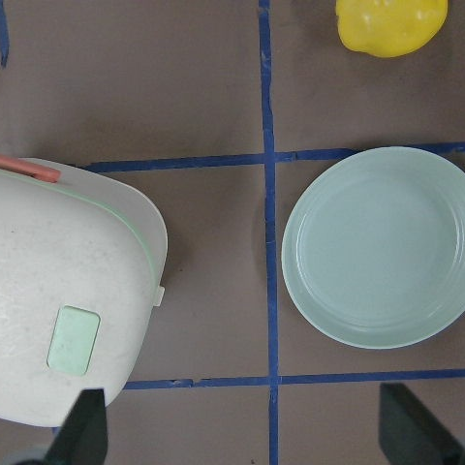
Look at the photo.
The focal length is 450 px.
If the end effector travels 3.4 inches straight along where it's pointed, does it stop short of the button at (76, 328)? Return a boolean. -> true
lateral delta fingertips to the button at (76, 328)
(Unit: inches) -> left 3.7 inches
